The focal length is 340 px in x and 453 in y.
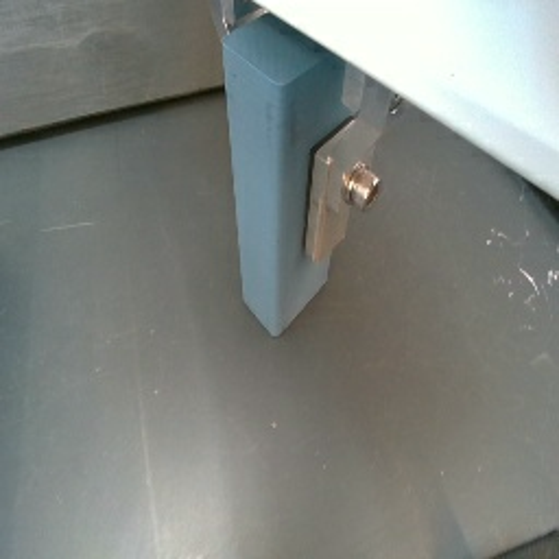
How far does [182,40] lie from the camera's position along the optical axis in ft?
0.772

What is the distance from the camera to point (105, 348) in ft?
0.539

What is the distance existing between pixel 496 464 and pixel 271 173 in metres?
0.131

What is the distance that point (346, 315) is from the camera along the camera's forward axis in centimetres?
17.5

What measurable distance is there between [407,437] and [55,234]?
20.2 centimetres

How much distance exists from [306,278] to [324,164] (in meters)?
0.056

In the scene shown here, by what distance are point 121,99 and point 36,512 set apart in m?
0.193

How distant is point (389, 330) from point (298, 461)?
68 millimetres

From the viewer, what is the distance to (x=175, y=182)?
21.5 cm

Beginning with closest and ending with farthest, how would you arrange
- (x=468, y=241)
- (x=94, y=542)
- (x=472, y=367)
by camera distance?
(x=94, y=542)
(x=472, y=367)
(x=468, y=241)

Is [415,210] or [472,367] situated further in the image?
[415,210]

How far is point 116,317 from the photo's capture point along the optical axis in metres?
0.172

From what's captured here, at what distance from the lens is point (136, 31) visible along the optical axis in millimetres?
228

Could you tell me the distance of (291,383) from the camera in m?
0.159

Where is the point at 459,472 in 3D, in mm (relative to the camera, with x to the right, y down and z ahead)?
(78, 60, 142)

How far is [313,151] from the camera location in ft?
0.384

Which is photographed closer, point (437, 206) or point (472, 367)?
point (472, 367)

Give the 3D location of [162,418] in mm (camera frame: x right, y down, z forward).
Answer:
(-49, 45, 150)

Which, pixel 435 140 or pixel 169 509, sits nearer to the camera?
pixel 169 509

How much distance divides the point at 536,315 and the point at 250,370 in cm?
15.0

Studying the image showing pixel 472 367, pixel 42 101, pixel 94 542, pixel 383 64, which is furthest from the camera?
pixel 42 101

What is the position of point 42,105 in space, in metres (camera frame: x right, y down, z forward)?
(-0.153, -0.088, 0.225)

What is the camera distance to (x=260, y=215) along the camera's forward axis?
0.427ft
